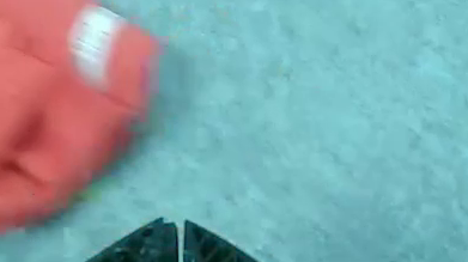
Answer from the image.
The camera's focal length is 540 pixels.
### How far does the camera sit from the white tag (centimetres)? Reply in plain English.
Looks like 23.9cm.

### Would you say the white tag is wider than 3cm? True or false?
False.

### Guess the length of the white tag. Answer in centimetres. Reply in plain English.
Roughly 3.3cm at its longest.

